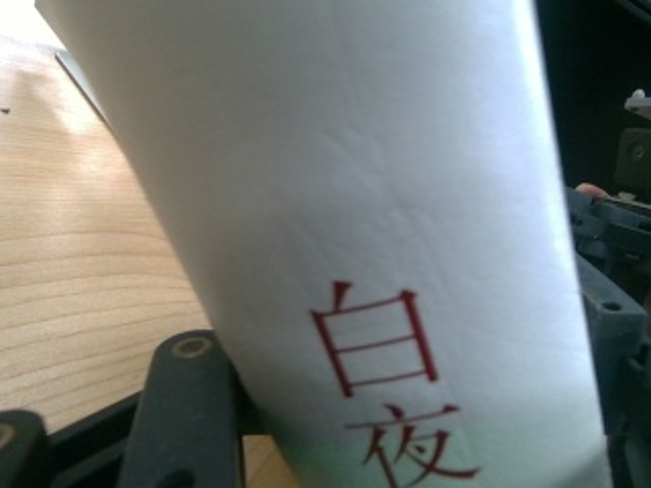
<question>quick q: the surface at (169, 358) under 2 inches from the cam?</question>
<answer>No.</answer>
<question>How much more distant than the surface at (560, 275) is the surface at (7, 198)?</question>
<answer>5.1 inches.</answer>
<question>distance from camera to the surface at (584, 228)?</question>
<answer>6.3 inches.</answer>
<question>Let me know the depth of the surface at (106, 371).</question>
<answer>6.4 inches.</answer>
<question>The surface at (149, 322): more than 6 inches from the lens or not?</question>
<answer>Yes.</answer>
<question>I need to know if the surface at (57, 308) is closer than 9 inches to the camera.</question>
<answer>Yes.</answer>
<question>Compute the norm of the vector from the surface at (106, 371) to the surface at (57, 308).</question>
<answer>1.2 inches.</answer>
